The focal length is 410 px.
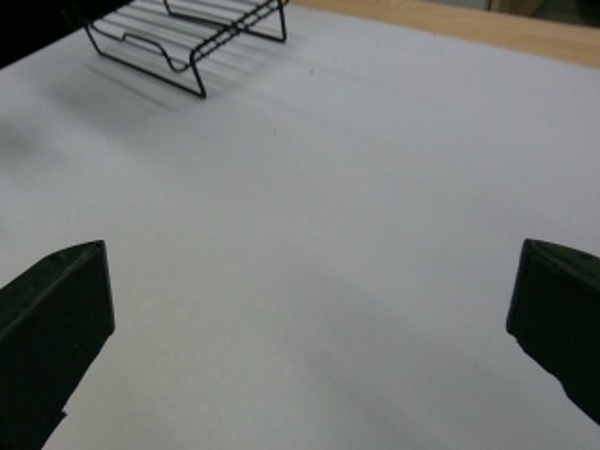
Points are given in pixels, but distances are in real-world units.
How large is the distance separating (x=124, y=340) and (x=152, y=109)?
0.222 metres

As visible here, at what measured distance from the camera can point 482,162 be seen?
257 mm

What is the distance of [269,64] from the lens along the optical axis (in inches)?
14.71

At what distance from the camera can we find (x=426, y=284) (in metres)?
0.207

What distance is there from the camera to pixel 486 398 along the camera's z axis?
17.0cm

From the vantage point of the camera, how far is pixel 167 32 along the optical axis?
0.457 meters

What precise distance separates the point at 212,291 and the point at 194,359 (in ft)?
0.126

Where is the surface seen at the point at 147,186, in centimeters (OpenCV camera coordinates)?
(-11.0, -2.8, 28.5)

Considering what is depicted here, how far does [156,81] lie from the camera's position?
386mm

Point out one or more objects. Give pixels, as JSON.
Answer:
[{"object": "rack", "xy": [194, 38]}]

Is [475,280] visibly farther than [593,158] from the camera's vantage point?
No

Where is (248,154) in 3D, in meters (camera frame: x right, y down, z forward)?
(-0.038, -0.051, 0.293)

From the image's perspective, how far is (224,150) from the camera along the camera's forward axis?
0.299 metres

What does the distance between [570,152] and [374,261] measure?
139mm

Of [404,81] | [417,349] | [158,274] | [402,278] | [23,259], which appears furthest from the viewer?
[404,81]

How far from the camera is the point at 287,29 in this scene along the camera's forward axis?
41.5cm

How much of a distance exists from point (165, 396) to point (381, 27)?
1.193 feet

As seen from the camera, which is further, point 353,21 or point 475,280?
point 353,21
